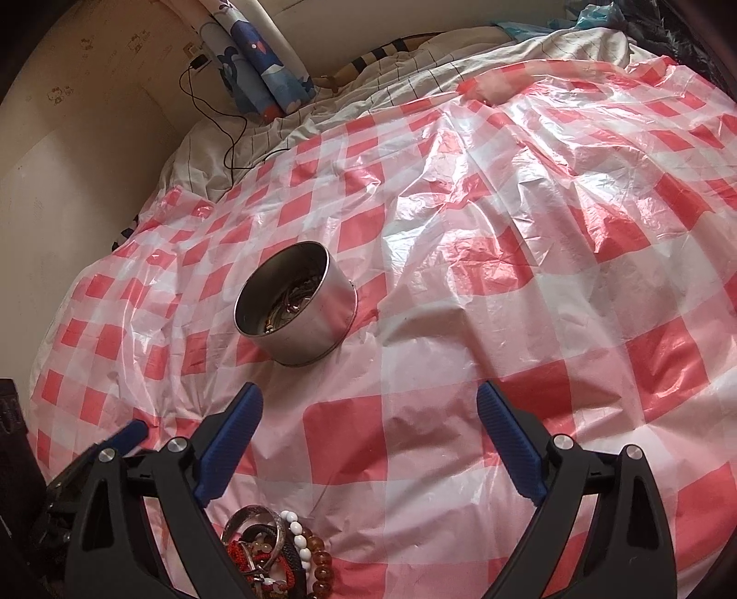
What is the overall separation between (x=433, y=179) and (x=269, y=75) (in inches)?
27.04

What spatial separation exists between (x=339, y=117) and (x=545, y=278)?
0.615 m

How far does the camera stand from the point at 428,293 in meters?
0.184

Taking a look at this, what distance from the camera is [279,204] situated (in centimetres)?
42.0

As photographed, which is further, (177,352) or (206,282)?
(206,282)

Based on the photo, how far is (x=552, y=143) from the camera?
0.734 feet

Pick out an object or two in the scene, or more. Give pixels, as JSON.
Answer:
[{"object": "open round metal tin", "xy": [295, 303]}, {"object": "silver bangle", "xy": [249, 514]}, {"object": "blue patterned cushion", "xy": [258, 60]}, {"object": "black cable", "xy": [221, 120]}]

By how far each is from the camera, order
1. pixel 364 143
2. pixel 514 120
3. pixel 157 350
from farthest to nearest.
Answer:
1. pixel 364 143
2. pixel 157 350
3. pixel 514 120

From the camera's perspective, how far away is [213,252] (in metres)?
0.400

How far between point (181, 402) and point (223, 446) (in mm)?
275

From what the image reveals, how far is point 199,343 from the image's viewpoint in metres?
0.298

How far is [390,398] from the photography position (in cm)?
16.0

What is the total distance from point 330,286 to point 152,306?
38.0 cm

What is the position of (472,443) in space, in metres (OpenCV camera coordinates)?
(0.057, 0.075, 0.138)

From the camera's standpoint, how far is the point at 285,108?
649 mm

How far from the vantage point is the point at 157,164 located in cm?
72.0

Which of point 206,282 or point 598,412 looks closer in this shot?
point 598,412

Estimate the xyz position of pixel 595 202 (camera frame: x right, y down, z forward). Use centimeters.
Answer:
(18.1, -8.6, 16.2)
